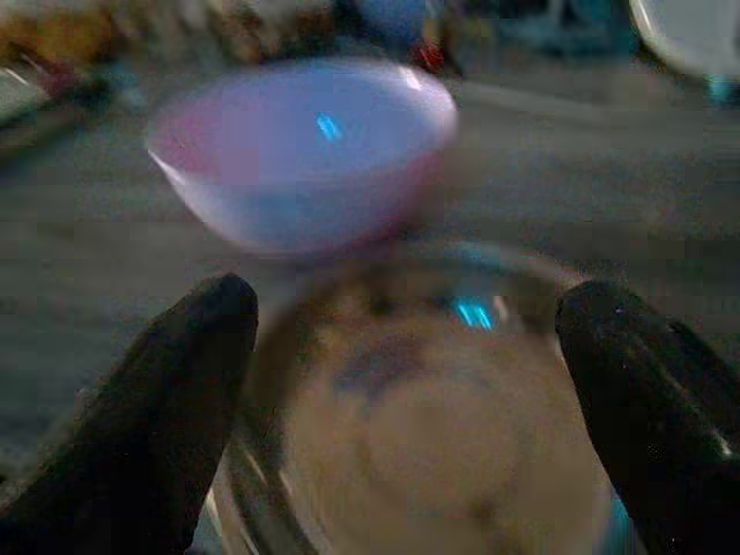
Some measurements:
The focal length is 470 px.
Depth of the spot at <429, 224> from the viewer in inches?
about 9.5 inches
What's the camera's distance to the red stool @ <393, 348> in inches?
not visible
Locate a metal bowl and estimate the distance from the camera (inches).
<429, 406>, 6.3 inches
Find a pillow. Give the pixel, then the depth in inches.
not in view
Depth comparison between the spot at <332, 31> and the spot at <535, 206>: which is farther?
the spot at <332, 31>
